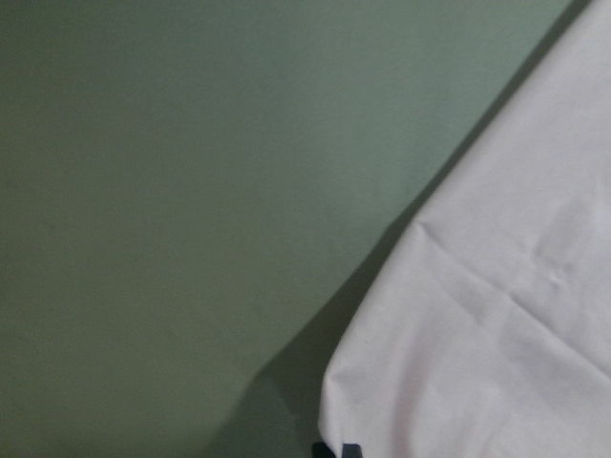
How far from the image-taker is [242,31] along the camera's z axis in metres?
0.188

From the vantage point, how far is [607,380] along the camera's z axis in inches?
8.02

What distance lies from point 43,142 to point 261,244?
0.098 metres

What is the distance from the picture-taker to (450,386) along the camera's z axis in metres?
0.194

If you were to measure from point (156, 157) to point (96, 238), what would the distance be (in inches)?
1.61

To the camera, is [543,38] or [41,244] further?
[543,38]

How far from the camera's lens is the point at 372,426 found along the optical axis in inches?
7.22

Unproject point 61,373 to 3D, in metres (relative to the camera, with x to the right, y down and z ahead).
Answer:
(-0.100, 0.058, 0.181)

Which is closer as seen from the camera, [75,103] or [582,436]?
[75,103]

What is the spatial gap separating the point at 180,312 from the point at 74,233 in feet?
0.177

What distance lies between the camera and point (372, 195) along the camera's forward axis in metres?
0.194

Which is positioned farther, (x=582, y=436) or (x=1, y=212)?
(x=582, y=436)

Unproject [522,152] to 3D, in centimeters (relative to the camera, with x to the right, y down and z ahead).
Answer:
(9.7, -3.6, 20.0)

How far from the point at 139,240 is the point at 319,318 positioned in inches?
3.24

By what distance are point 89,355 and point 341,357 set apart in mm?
104

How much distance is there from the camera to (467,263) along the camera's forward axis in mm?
197

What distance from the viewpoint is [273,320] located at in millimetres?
190

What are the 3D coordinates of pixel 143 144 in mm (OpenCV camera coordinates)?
(-67, -36, 184)

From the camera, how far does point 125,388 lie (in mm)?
184

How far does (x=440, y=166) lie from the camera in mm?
196

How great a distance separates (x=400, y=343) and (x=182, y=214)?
0.352 feet
